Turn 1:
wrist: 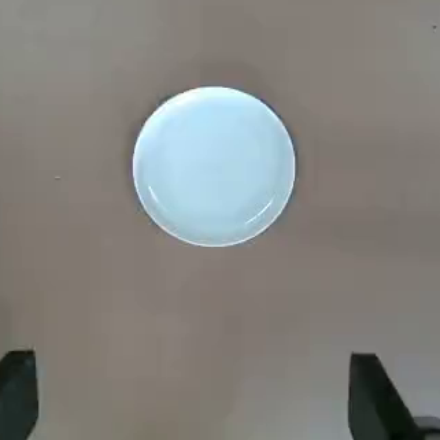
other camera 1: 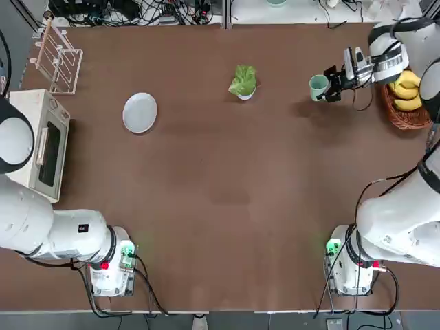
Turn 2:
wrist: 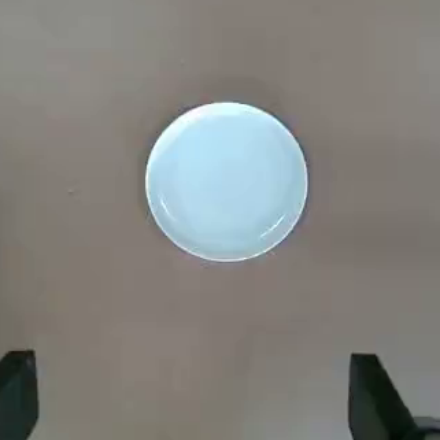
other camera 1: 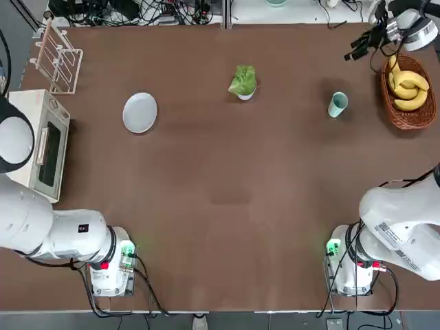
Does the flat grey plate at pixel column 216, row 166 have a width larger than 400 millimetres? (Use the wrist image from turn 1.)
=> No
